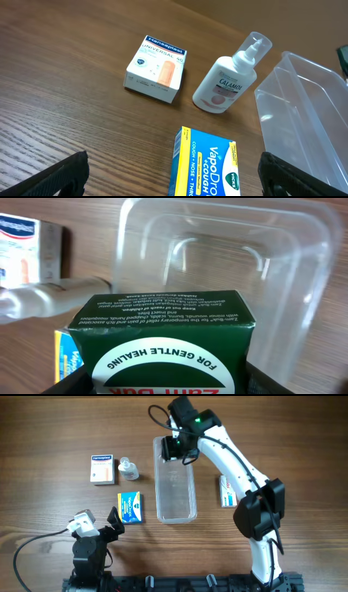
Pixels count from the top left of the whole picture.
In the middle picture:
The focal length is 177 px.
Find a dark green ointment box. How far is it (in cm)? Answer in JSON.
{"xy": [162, 336], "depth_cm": 6.1}
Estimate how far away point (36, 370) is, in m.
0.342
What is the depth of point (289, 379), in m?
0.209
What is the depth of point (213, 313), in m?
0.064
